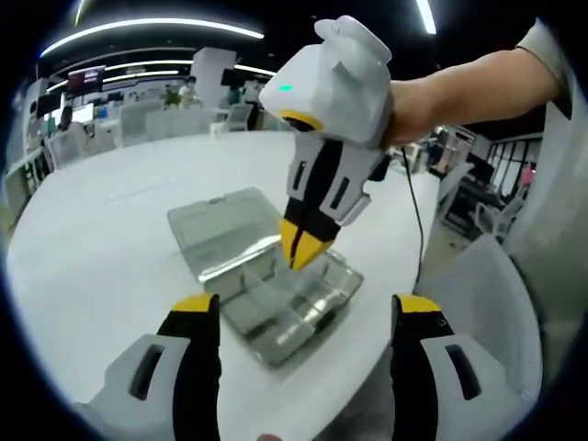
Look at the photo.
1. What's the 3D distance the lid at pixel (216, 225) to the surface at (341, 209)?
About 19.2cm, straight-line.
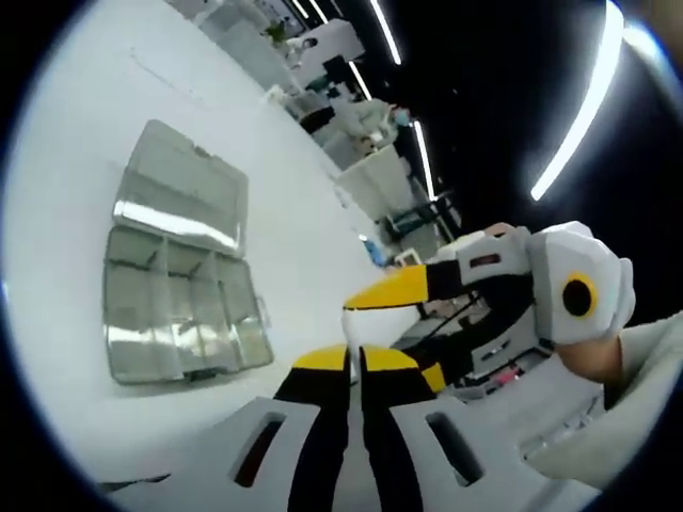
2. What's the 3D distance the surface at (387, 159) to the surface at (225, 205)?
About 110.6cm, straight-line.
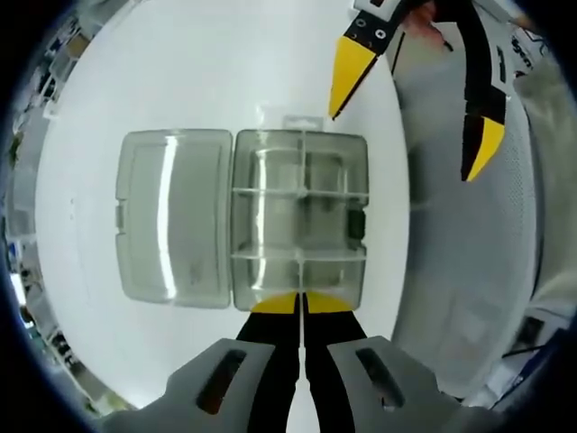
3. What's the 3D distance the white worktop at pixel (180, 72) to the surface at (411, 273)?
About 45.3cm, straight-line.
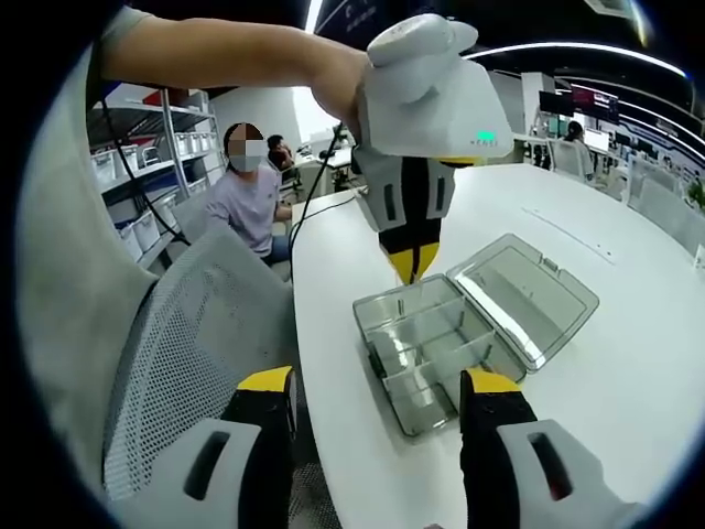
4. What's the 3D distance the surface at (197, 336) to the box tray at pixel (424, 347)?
About 25.0cm, straight-line.
